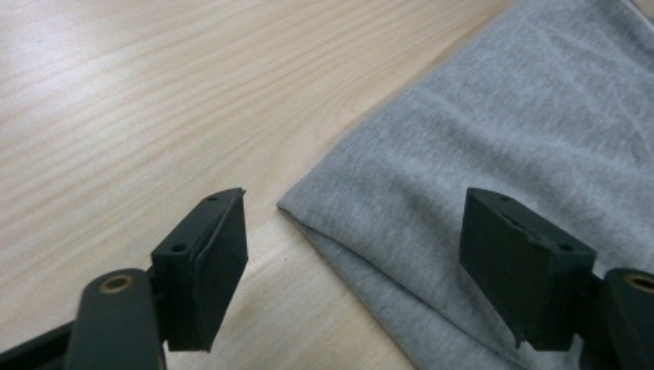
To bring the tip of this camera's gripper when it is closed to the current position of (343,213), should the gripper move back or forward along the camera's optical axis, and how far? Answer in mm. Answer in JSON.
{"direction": "forward", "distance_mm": 25}

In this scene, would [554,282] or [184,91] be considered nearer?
[554,282]

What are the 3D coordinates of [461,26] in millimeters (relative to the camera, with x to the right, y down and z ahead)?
(94, -111, 233)

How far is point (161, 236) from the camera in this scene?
133 millimetres

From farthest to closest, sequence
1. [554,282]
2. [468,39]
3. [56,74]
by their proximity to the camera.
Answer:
[468,39] → [56,74] → [554,282]

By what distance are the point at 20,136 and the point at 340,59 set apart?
16.2 cm

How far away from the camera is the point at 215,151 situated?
156mm

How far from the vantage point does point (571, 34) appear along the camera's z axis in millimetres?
218

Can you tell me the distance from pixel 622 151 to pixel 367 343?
169mm

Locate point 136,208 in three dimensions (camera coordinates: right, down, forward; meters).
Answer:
(-0.079, 0.010, 0.138)

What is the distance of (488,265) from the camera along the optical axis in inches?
3.14

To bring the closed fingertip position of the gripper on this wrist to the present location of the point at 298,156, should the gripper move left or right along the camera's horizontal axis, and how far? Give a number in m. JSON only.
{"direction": "left", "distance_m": 0.023}

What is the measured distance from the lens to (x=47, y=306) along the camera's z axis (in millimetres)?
116

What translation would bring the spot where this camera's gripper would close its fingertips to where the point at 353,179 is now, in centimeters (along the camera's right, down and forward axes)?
(0.2, -1.0, 3.4)

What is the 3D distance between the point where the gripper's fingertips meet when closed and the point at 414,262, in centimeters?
3.8

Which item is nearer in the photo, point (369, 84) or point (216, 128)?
point (216, 128)

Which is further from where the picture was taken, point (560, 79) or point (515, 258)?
point (560, 79)

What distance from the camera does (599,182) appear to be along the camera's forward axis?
0.524ft

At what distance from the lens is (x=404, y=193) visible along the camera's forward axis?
0.477 feet

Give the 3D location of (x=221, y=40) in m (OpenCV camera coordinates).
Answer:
(-0.062, -0.085, 0.195)

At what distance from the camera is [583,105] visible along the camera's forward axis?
18.7 cm

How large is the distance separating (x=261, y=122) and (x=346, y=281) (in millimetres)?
88

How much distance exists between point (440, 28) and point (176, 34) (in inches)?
6.71

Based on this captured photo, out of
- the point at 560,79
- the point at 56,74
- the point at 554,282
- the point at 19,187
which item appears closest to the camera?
the point at 554,282

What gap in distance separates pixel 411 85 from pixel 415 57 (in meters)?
0.026

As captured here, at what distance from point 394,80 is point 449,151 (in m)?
0.061

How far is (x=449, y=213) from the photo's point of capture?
0.130 m
